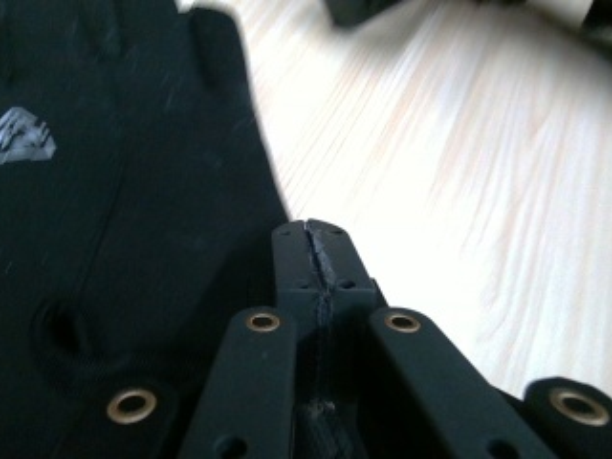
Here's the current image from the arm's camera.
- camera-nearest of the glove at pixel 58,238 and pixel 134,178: the glove at pixel 58,238
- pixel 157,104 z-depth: 14 centimetres
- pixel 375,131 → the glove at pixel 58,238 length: 13 centimetres
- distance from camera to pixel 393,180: 17 centimetres
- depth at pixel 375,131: 18 centimetres
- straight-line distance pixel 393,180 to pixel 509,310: 7 centimetres
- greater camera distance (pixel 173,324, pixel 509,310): pixel 509,310
